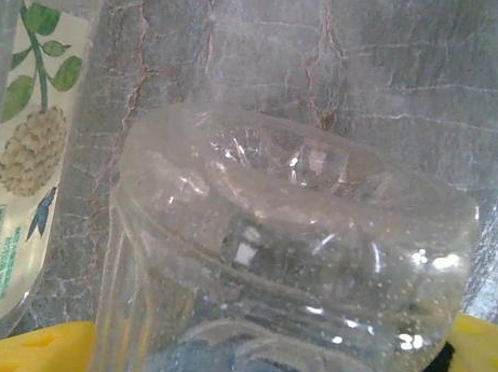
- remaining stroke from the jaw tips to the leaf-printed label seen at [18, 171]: 9 mm
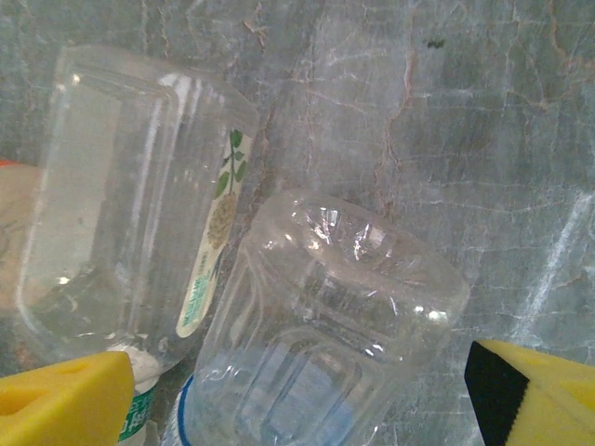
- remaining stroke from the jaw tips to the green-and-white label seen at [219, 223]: 48 mm
